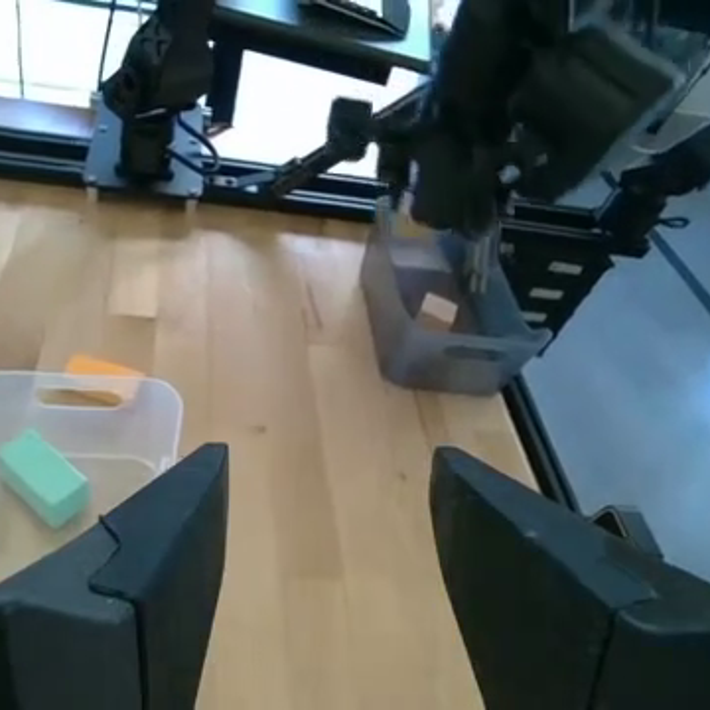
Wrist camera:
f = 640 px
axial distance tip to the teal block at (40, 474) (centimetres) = 28
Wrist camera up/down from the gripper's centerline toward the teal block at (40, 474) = down
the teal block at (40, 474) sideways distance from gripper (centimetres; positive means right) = -16
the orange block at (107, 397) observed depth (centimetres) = 45
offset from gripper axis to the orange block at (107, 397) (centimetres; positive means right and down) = (-13, 12)
